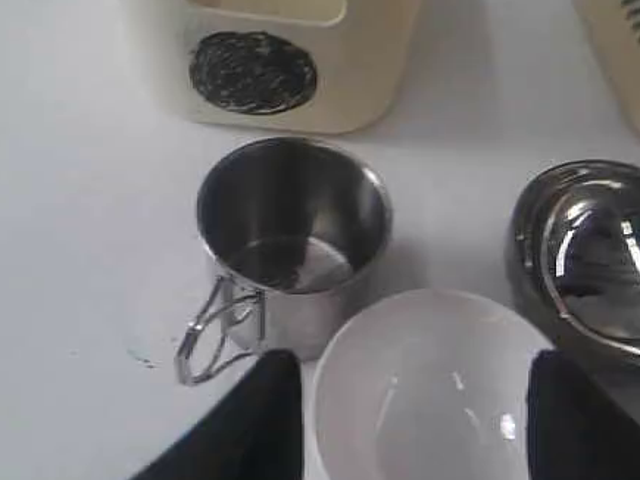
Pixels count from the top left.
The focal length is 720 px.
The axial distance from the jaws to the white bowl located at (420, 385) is 19 cm.
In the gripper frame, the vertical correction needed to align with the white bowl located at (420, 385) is 13 cm down.
